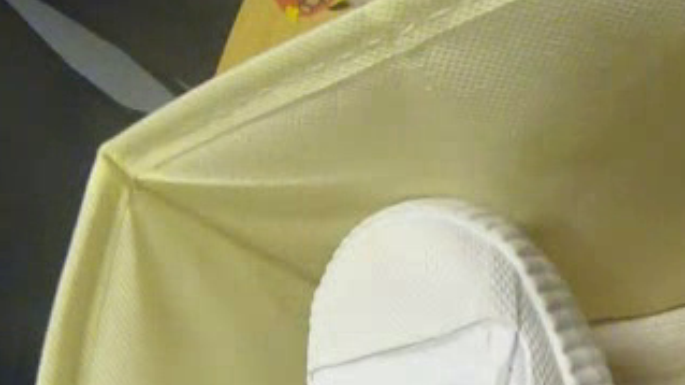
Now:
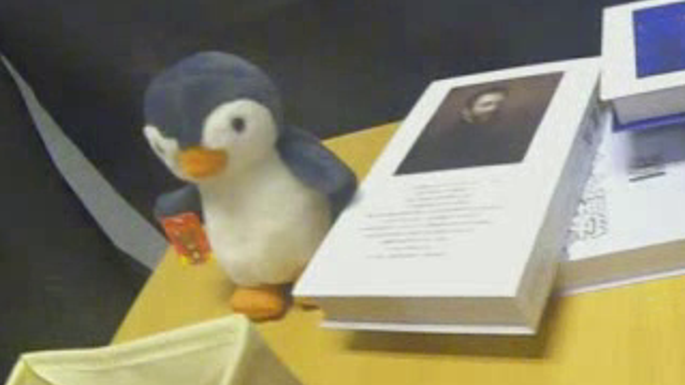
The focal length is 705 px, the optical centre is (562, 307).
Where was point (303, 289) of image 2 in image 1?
out of view
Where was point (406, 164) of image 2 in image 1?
out of view
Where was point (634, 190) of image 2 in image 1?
out of view
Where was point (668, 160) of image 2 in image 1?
out of view
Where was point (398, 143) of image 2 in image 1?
out of view
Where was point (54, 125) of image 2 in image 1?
out of view
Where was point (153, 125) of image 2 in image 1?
out of view
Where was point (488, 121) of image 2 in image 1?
out of view
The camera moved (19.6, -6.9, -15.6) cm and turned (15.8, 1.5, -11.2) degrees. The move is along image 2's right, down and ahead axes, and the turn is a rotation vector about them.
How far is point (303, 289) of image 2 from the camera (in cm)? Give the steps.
In image 1: out of view, so can't triangulate
Depth by eye ≈ 44.0 cm
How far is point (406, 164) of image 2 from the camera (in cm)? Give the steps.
In image 1: out of view, so can't triangulate
Depth by eye ≈ 51.4 cm
